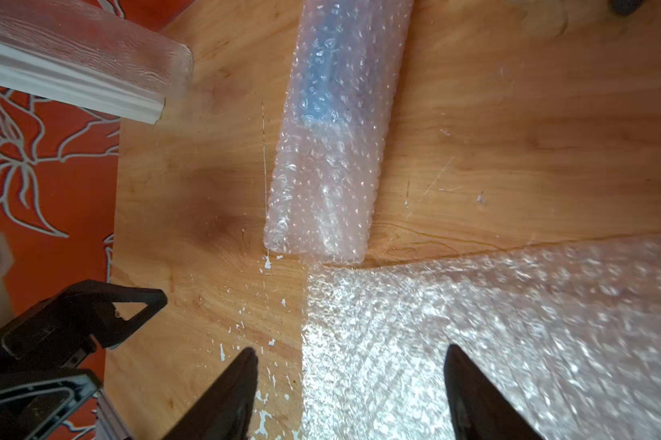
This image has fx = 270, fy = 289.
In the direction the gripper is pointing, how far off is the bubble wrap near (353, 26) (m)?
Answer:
0.146 m
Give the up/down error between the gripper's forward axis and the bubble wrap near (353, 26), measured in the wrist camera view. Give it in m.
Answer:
up: 0.107 m
